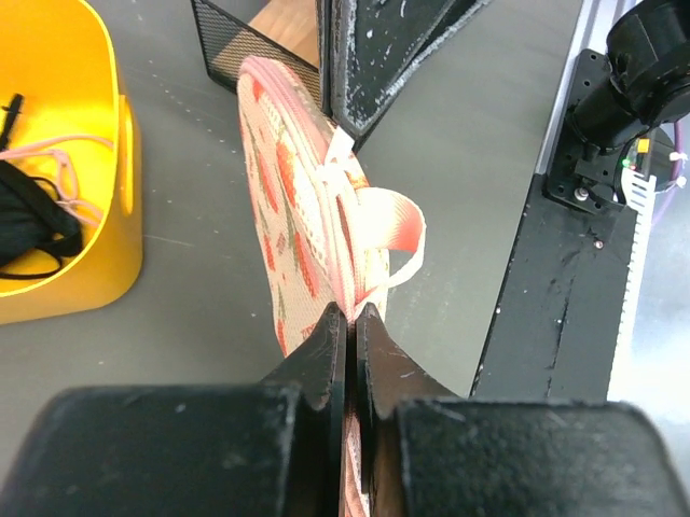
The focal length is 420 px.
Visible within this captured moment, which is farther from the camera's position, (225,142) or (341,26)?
(225,142)

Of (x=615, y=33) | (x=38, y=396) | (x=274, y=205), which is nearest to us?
(x=274, y=205)

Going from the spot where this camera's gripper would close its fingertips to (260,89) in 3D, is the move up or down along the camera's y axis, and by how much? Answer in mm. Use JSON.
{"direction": "up", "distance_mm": 79}

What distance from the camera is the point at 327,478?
62 millimetres

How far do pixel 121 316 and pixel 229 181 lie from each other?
142mm

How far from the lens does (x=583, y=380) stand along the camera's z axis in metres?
0.364

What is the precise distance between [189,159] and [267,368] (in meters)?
0.196

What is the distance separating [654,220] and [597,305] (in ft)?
0.406

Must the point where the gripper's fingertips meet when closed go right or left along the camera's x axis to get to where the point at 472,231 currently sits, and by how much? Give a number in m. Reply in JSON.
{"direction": "right", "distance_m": 0.114}

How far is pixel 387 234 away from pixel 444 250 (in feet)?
0.832

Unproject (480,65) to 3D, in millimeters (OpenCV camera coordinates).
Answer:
(141, -211, 453)

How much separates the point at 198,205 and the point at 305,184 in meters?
0.258

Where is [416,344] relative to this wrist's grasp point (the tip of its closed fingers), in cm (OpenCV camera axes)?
(5.5, 5.3, 20.9)

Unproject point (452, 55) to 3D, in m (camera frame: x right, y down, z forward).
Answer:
(0.110, -0.220, 0.451)

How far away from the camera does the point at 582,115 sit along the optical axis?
0.415 metres

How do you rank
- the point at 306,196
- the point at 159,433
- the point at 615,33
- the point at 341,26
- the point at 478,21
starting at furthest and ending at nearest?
the point at 478,21 → the point at 615,33 → the point at 306,196 → the point at 341,26 → the point at 159,433

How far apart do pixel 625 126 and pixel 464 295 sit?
21.9 centimetres

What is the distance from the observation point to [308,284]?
0.499ft

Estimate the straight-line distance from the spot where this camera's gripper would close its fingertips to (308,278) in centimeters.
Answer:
2.0

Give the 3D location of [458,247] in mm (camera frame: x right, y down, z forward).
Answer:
(100, -11, 389)

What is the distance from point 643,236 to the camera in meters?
0.419

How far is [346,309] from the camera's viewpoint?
0.124 meters

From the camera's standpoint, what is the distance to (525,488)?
0.029 m

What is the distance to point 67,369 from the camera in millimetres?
312

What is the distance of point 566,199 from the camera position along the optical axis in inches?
16.14

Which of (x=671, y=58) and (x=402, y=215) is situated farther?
(x=671, y=58)

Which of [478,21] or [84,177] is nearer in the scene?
[84,177]
